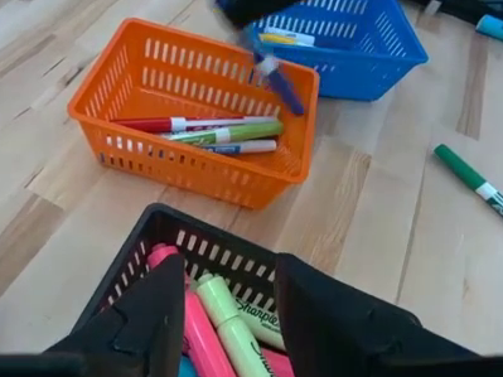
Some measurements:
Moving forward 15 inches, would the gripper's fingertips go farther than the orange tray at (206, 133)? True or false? True.
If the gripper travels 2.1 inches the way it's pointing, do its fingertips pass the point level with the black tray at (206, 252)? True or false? False.
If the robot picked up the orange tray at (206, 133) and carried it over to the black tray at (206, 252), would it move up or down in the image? down
